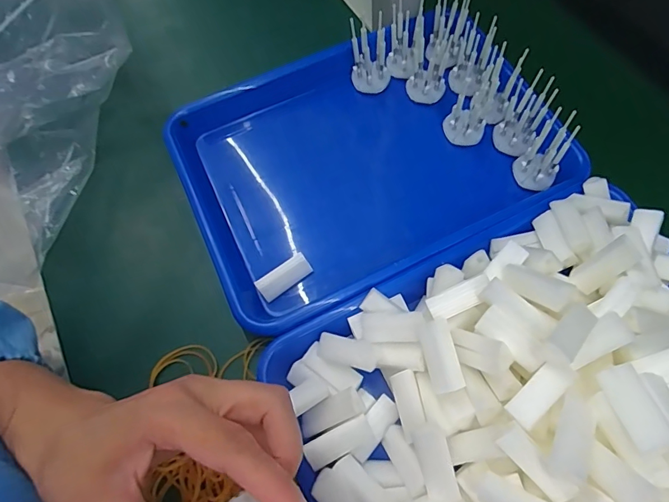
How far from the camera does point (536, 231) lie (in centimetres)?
33.8

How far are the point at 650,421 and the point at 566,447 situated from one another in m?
0.05

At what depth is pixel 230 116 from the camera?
1.462 ft

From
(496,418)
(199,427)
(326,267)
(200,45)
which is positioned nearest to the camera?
(199,427)

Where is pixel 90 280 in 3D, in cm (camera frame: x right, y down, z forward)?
(-20.5, 2.5, 39.2)

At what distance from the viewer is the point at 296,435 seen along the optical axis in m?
0.21

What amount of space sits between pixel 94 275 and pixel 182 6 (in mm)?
371

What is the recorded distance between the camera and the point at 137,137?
465 millimetres

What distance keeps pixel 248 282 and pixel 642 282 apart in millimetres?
293

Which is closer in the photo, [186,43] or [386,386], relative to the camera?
[386,386]

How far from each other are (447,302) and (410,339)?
36 mm

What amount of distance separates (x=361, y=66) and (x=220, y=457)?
0.38 m

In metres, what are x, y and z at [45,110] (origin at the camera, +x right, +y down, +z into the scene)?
(-0.279, -0.136, 0.453)

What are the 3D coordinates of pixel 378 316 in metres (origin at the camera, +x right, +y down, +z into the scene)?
(0.032, 0.047, 0.309)

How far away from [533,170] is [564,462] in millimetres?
251

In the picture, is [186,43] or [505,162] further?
[186,43]

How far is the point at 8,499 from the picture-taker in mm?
216

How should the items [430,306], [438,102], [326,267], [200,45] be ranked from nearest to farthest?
[430,306] → [326,267] → [438,102] → [200,45]

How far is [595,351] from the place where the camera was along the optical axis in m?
0.25

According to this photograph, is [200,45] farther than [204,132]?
Yes

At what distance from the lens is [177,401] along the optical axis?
204mm

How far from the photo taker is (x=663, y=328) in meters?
0.26

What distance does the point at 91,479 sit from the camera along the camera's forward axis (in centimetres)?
20.1
